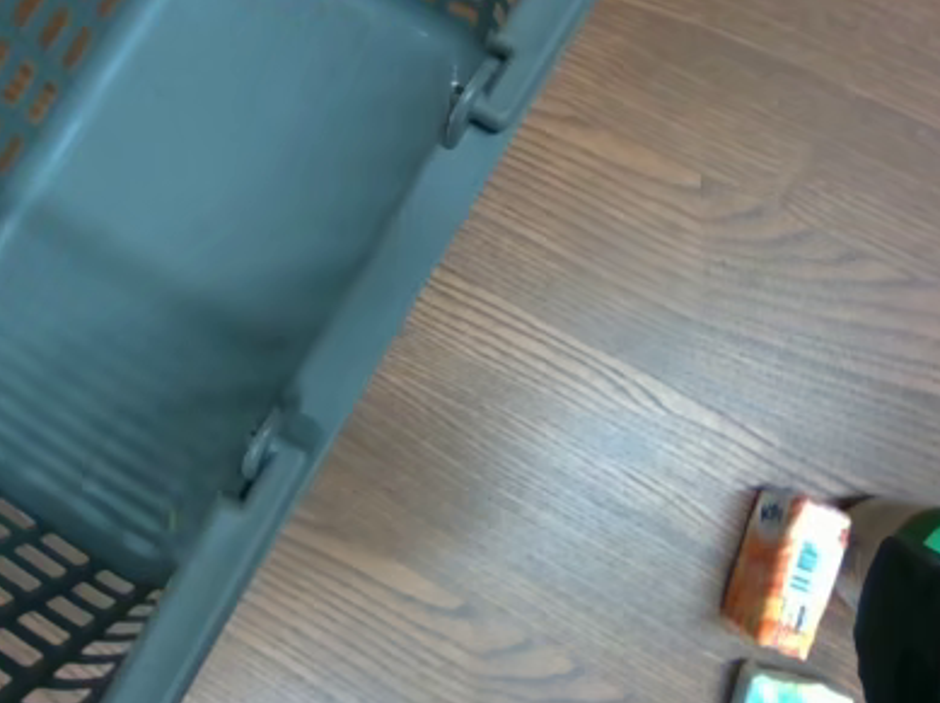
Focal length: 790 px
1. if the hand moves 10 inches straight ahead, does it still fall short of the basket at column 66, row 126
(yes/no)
Yes
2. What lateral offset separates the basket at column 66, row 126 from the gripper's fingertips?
Roughly 20 centimeters to the left for the basket at column 66, row 126.
